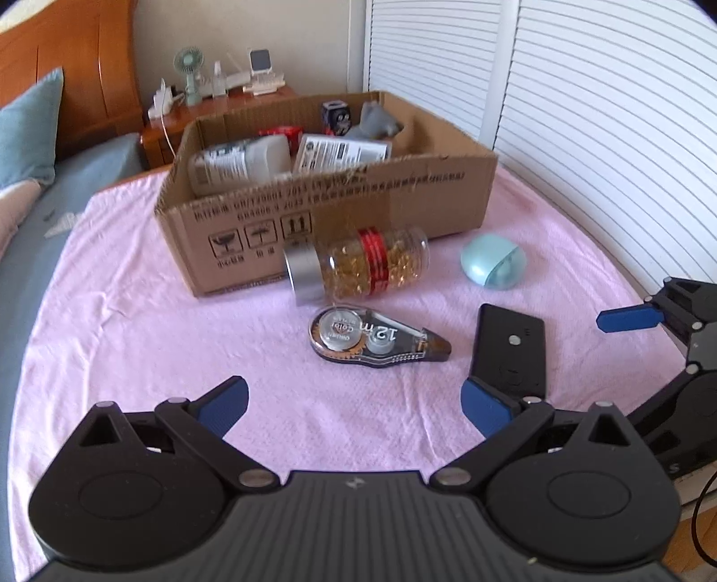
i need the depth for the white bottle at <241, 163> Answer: 25.1 cm.
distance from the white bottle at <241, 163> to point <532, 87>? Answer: 53.4 cm.
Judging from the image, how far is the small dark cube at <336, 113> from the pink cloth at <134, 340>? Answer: 31.9 cm.
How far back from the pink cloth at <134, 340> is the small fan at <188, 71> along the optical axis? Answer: 55.8 cm.
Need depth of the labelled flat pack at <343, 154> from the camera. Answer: 28.5 cm.
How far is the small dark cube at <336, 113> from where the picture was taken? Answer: 34.9 cm.
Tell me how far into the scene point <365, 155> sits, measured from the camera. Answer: 28.4 cm.
